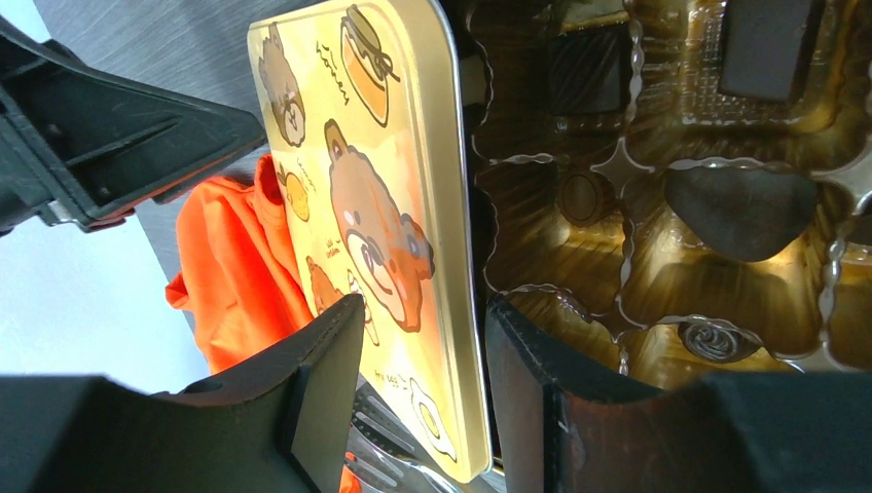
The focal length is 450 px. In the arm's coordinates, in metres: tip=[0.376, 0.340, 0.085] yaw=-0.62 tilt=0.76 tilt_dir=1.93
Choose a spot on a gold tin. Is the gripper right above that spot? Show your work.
Gold tin: at (353, 61)
Where the gripper would land: (421, 305)
Gap right in the image ≈ -0.020 m
Gap up in the image ≈ 0.075 m
Image right, in the arm's axes = (cos(yaw), sin(yaw)) = (cos(-0.62), sin(-0.62)) = (0.814, -0.581)
Image up, in the arm's axes = (-sin(yaw), cos(yaw)) = (0.581, 0.814)
Move = gap right × image right + gap up × image up = -0.020 × (0.814, -0.581) + 0.075 × (0.581, 0.814) = (0.027, 0.073) m
Target = tip + move = (0.376, 0.340) + (0.027, 0.073) = (0.403, 0.413) m
Length of the move = √(0.027² + 0.073²) = 0.078 m
Lined up (within 0.02 m)? 0.078 ≥ 0.02, so no
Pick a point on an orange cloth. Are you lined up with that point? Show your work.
Orange cloth: at (234, 287)
Where the gripper would land: (421, 305)
Gap right in the image ≈ -0.193 m
Gap up in the image ≈ -0.080 m, ignoring height (the point only appears above the landing spot because of the viewpoint)
Image right, in the arm's axes = (cos(yaw), sin(yaw)) = (cos(-0.62), sin(-0.62)) = (0.814, -0.581)
Image up, in the arm's axes = (-sin(yaw), cos(yaw)) = (0.581, 0.814)
Move = gap right × image right + gap up × image up = -0.193 × (0.814, -0.581) + (-0.080) × (0.581, 0.814) = (-0.204, 0.047) m
Target = tip + move = (0.376, 0.340) + (-0.204, 0.047) = (0.172, 0.387) m
Length of the move = √((-0.204)² + 0.047²) = 0.209 m
Lined up (within 0.02 m)? 0.209 ≥ 0.02, so no
